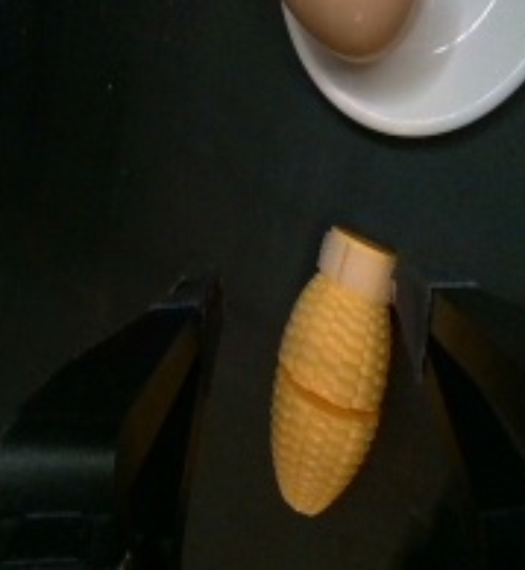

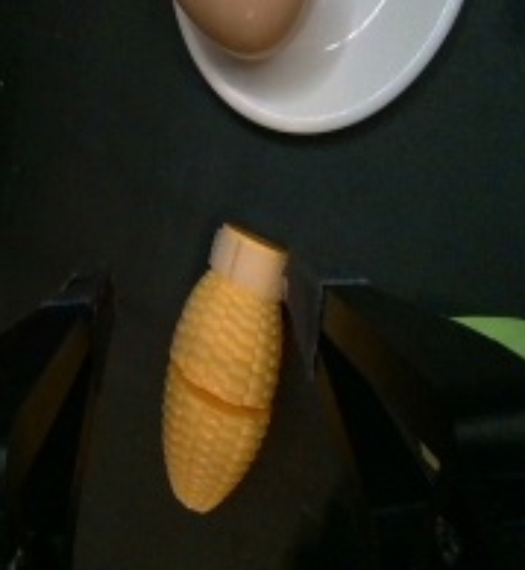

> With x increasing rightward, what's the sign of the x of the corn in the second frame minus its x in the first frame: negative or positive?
Negative.
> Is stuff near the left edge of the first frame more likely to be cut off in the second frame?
Yes.
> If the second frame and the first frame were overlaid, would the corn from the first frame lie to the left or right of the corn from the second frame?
Right.
